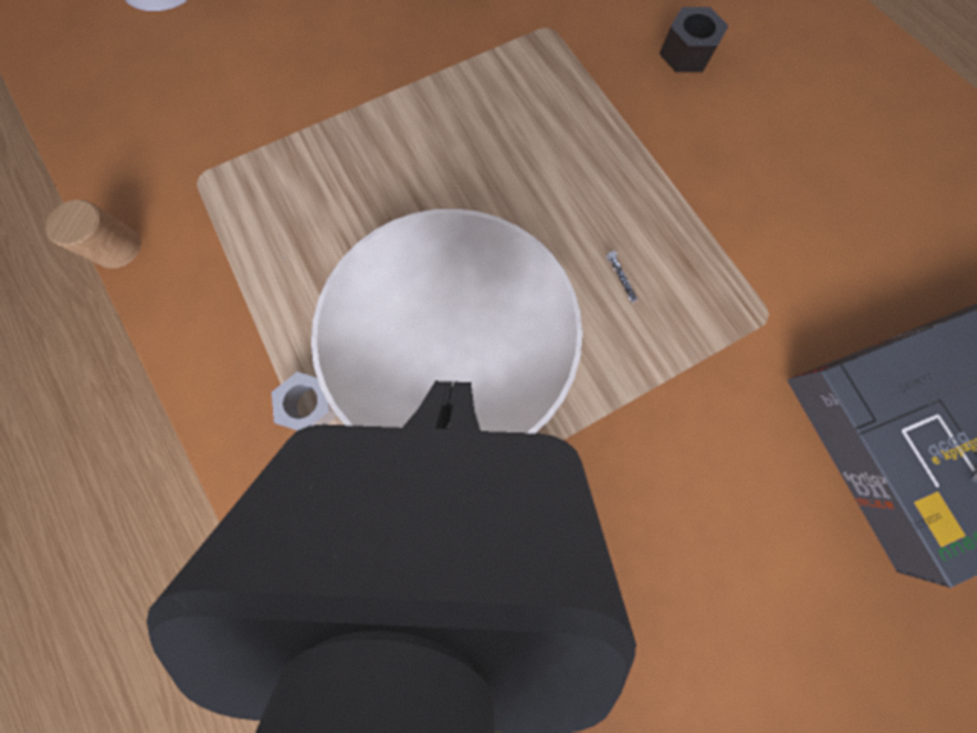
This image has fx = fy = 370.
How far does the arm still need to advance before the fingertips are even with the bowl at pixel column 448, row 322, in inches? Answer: 3.0 in
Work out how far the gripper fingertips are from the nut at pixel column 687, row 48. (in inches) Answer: 12.5 in
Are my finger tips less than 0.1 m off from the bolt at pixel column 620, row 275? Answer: No
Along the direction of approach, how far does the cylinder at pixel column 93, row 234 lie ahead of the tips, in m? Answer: 0.082 m
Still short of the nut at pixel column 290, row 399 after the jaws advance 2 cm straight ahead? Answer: Yes
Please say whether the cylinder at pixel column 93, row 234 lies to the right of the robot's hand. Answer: No
